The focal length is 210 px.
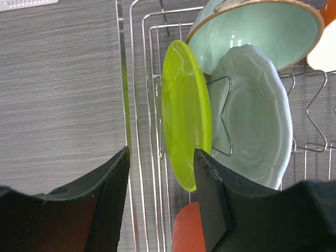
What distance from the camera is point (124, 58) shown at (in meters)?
0.296

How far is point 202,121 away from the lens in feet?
0.506

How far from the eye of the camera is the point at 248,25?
0.657 ft

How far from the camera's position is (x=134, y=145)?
0.306 metres

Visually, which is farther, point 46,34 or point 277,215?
point 46,34

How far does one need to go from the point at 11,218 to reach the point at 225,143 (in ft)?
0.664

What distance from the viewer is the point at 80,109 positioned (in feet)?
1.013

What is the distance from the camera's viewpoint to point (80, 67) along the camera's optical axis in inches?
11.93

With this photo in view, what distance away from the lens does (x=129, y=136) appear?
0.305 m

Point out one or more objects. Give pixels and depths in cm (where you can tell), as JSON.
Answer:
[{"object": "pale green scalloped dish", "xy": [252, 121], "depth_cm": 18.1}, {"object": "pale green bowl", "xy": [257, 31], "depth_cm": 20.5}, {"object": "upright lime-green plate", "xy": [186, 112]}]

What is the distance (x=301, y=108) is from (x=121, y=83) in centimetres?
25.4

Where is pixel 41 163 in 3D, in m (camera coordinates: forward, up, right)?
(0.323, -0.057, -0.201)

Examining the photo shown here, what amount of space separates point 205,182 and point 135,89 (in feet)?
0.719

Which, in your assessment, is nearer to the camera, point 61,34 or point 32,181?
point 61,34

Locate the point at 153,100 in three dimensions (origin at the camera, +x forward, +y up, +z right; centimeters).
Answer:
(29.7, 3.7, -2.1)

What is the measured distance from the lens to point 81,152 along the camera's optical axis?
31.5cm

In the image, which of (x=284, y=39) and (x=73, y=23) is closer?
(x=284, y=39)
